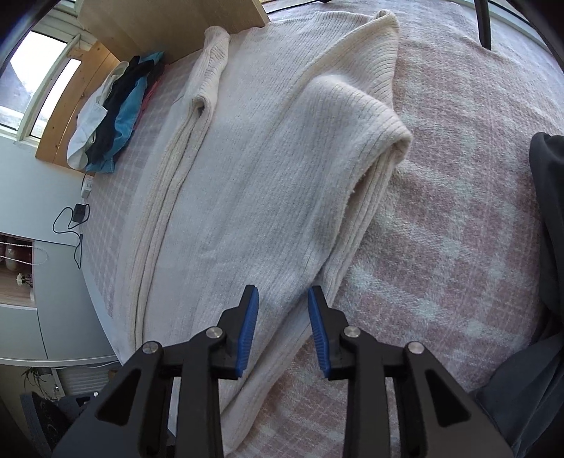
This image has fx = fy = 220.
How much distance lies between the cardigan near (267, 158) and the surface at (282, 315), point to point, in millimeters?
114 mm
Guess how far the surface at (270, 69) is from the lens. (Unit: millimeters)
186 mm
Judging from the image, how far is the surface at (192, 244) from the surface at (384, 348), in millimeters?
174 mm
